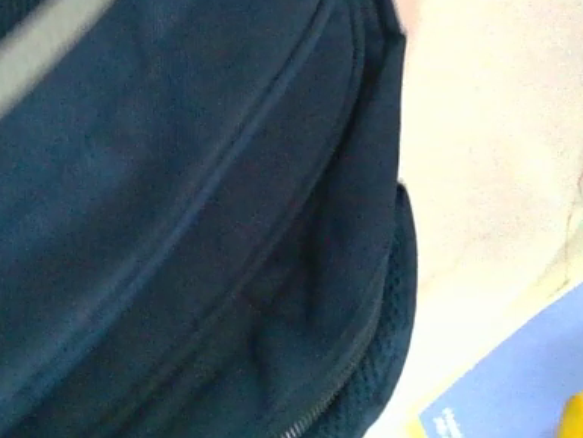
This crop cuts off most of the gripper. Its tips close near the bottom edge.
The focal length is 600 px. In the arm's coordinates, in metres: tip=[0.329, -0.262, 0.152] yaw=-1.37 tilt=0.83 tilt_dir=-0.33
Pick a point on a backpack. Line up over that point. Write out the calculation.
Backpack: pixel (90, 199)
Where the gripper would land: (143, 391)
Gap right in the picture ≈ -0.018 m
Gap up in the picture ≈ 0.048 m
Picture right, in the arm's axes = (cos(yaw), sin(yaw)) = (cos(-1.37), sin(-1.37)) = (0.199, -0.980)
Picture up, in the arm's axes = (-sin(yaw), cos(yaw)) = (0.980, 0.199)
Move = gap right · picture right + gap up · picture up = -0.018 · (0.199, -0.980) + 0.048 · (0.980, 0.199) = (0.043, 0.027) m
Goal = tip + move = (0.329, -0.262) + (0.043, 0.027) = (0.372, -0.235) m
Distance to move = √(0.043² + 0.027²) = 0.051 m
Already lined up (within 0.02 m)? 0.051 ≥ 0.02, so no
